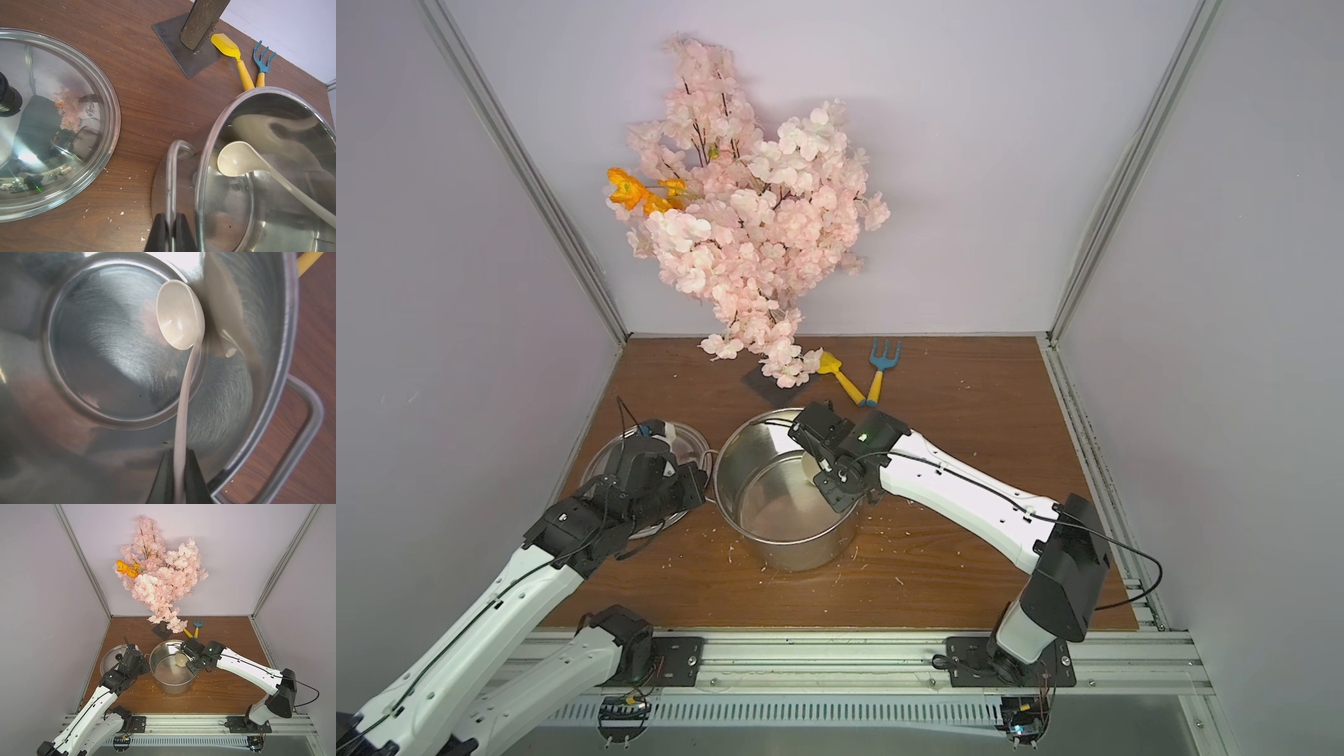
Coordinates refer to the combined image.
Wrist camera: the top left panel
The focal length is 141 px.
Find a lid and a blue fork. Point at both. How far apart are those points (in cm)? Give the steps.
Lid: pixel (107, 122), depth ≈ 25.8 cm
Blue fork: pixel (260, 62), depth ≈ 49.0 cm
Gap in the image plane ≈ 47.9 cm
Depth gap = 49.0 - 25.8 = 23.2 cm
Total distance = sqrt(gap in the image plane^2 + depth gap^2) = sqrt(47.9^2 + 23.2^2) = 53.2 cm
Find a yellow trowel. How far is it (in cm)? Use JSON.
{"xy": [227, 46], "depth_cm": 40.9}
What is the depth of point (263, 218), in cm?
28.4
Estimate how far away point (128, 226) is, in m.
0.234
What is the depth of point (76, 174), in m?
0.221
